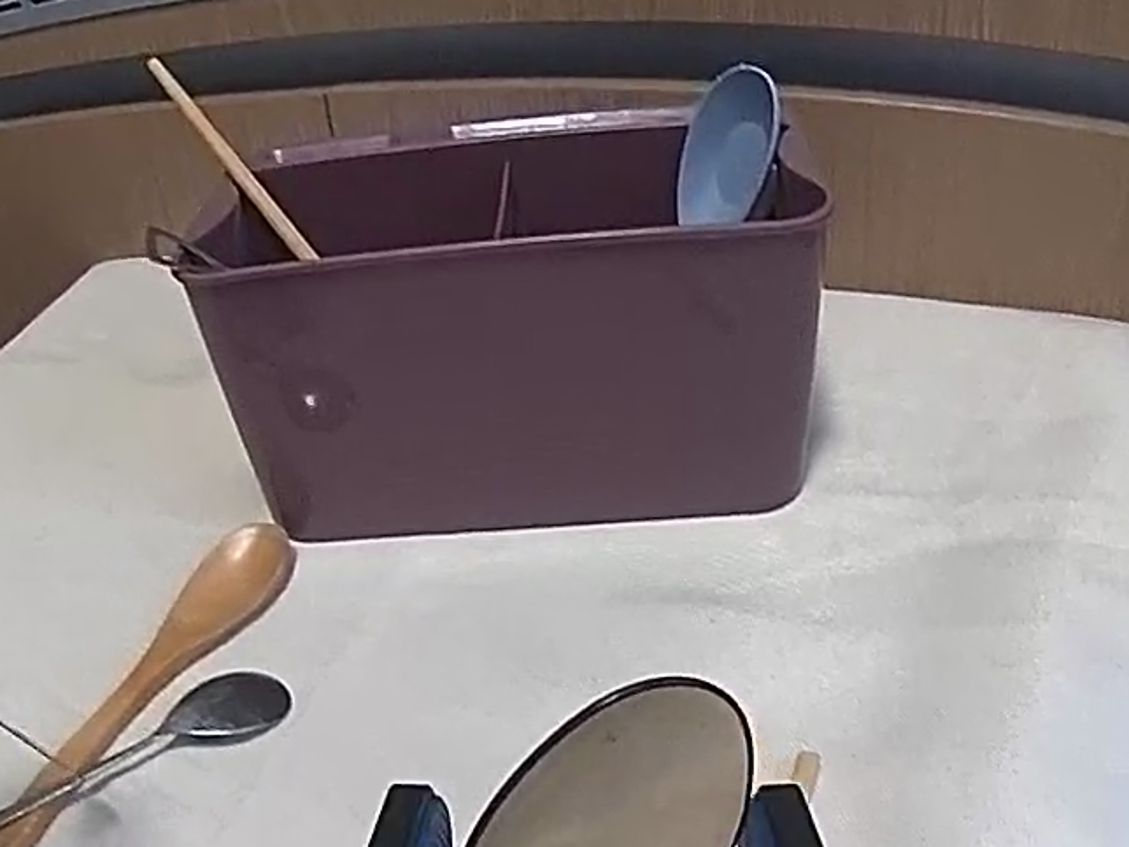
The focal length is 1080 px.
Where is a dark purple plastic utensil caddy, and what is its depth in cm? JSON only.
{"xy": [505, 346], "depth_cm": 30.1}
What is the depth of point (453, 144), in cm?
33.6
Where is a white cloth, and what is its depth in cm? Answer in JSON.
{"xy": [1001, 590], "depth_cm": 30.2}
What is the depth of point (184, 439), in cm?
40.6
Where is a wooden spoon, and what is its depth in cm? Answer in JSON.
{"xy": [242, 574], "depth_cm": 33.0}
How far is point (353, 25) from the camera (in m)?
0.438
